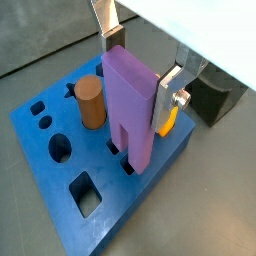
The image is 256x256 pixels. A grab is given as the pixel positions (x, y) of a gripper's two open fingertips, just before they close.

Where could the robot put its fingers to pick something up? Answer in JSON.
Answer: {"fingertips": [[72, 111], [110, 100]]}

